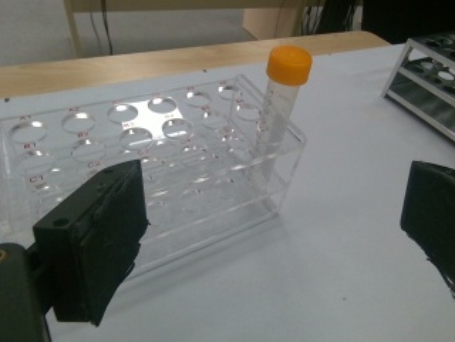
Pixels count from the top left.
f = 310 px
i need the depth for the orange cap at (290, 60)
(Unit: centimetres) 14.4 cm
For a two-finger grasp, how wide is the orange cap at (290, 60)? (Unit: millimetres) 19 mm
